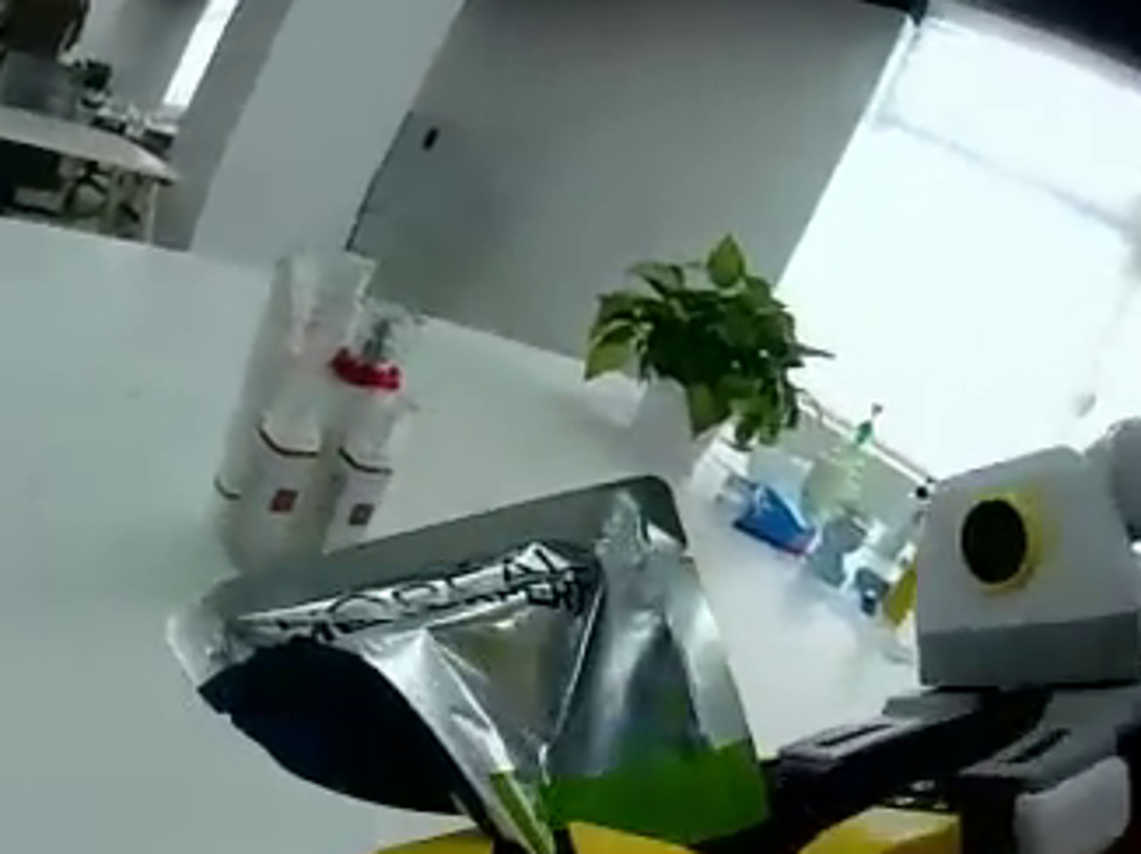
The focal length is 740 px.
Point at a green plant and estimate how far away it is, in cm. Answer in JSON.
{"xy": [705, 323], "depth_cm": 109.1}
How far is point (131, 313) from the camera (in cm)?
71.6
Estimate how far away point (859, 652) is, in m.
0.767
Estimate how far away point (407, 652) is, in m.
0.114
